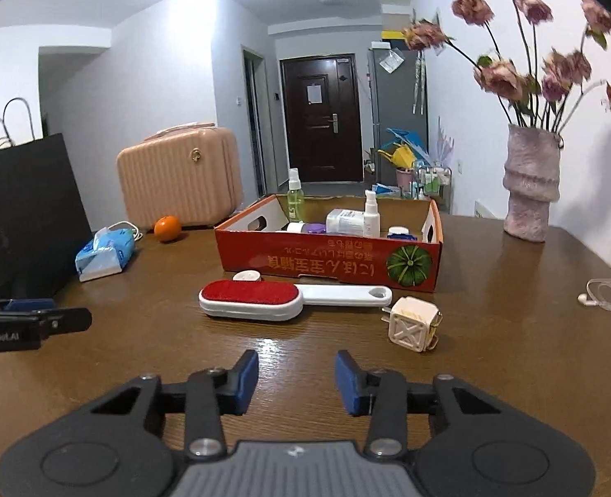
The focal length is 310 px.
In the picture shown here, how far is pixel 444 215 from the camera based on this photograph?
694mm

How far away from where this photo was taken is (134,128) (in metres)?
2.83

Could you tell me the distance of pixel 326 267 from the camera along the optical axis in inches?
16.46

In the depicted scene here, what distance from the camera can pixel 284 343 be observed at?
31.5cm

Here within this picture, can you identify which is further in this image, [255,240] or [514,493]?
[255,240]

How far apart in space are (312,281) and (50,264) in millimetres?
527

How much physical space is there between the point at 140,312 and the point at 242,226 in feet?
0.74

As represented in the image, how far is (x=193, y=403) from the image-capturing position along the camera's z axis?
0.241 ft

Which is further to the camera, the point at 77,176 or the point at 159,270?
the point at 77,176

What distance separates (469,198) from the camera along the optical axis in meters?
1.59

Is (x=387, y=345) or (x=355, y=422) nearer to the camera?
(x=355, y=422)

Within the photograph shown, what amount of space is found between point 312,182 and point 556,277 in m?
4.74

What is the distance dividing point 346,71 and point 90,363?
492.9 cm

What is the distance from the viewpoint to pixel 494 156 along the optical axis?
1180 millimetres

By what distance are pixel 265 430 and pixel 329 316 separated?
0.543 feet

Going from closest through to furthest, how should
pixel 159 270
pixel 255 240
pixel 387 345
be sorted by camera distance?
pixel 387 345, pixel 255 240, pixel 159 270

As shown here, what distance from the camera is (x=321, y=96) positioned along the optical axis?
14.489 ft

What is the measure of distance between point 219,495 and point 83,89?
4.36 m

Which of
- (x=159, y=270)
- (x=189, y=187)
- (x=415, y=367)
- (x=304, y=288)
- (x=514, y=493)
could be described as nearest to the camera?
(x=514, y=493)

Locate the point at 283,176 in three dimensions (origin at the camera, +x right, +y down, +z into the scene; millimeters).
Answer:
(-343, -1154, 4834)

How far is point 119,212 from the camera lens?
3.28m

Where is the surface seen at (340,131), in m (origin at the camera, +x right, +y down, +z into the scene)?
(0.559, -1.840, 4.585)

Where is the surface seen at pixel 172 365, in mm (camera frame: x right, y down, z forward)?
(-141, 121, 287)
